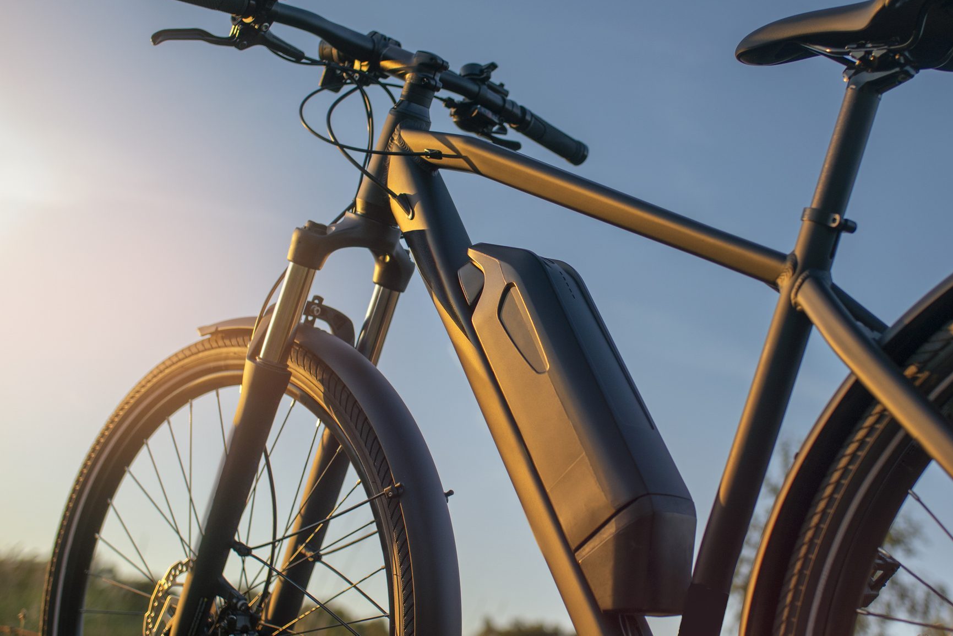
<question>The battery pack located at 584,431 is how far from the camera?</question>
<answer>Maybe 917 millimetres.</answer>
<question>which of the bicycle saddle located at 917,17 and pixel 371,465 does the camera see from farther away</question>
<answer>I think pixel 371,465.</answer>
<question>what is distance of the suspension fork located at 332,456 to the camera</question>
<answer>About 1128 millimetres.</answer>
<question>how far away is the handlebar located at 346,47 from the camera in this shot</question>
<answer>1176 millimetres, roughly.</answer>
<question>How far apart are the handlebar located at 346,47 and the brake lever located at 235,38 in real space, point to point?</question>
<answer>Close to 107 millimetres.</answer>
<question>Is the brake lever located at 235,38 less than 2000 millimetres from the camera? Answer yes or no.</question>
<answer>yes</answer>
